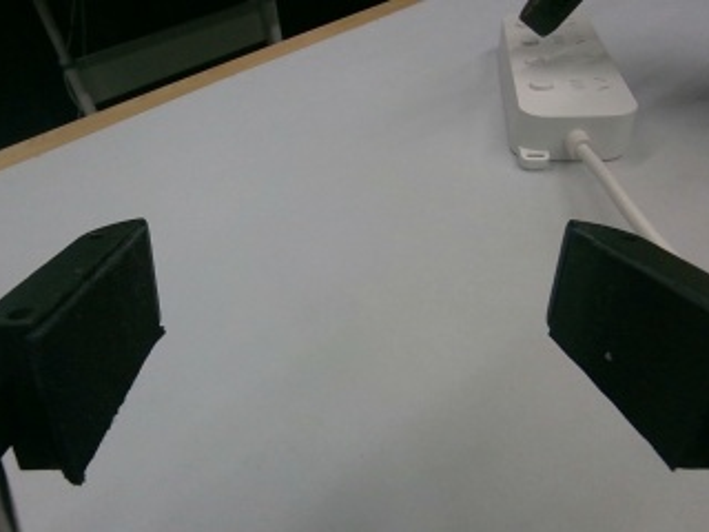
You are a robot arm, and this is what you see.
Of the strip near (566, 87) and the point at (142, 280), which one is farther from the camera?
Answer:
The strip near (566, 87), it's more distant.
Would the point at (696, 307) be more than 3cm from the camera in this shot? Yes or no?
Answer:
yes
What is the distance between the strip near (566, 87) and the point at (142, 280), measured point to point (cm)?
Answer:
Around 32.6cm, point to point.
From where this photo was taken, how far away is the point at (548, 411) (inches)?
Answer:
7.7in or so.
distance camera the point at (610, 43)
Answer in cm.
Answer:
Roughly 47.4cm from the viewpoint.
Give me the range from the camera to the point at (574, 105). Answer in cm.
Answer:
Looks like 31.3cm.
